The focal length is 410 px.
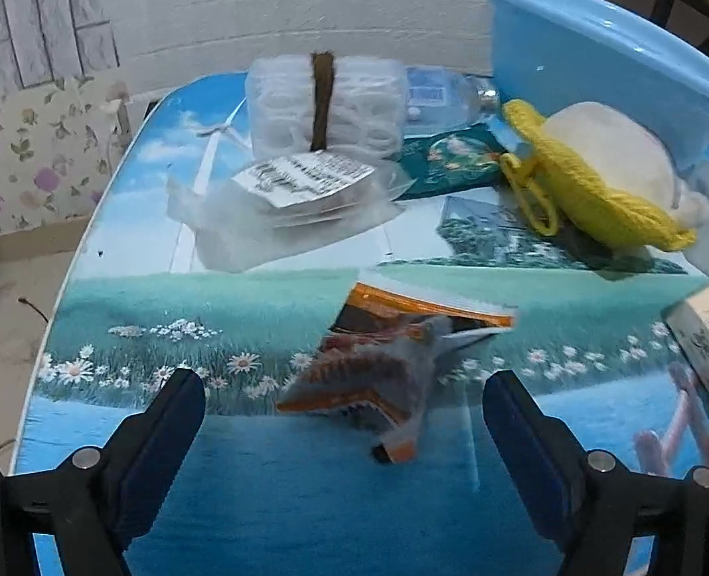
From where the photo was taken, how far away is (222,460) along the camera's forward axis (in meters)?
0.114

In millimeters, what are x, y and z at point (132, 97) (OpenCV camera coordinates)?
(-409, -346, 610)

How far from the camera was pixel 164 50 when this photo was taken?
55.8 centimetres

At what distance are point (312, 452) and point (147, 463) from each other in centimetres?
5.7

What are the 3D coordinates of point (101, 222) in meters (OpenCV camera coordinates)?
(-0.127, -0.032, 0.176)

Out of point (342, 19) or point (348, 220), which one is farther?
point (342, 19)

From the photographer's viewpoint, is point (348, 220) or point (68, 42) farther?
point (68, 42)

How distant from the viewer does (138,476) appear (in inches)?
2.68

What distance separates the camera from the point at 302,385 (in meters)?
0.126

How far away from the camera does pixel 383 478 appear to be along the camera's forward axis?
114 mm

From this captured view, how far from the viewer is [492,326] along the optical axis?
150 mm

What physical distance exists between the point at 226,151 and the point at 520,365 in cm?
18.6

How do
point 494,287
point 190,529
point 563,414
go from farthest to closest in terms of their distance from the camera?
point 494,287 → point 563,414 → point 190,529

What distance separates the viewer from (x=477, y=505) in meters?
0.109

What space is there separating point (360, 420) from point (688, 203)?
0.546 feet

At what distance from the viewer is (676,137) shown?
184mm

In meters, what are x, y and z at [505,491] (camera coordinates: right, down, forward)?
(0.048, 0.065, 0.111)

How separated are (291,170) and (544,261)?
120 mm

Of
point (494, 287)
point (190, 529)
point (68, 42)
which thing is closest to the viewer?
point (190, 529)

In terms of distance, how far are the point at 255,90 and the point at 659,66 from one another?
203mm

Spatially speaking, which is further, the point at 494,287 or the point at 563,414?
the point at 494,287

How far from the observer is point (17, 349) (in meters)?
0.675

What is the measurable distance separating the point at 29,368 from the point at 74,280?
0.780 m
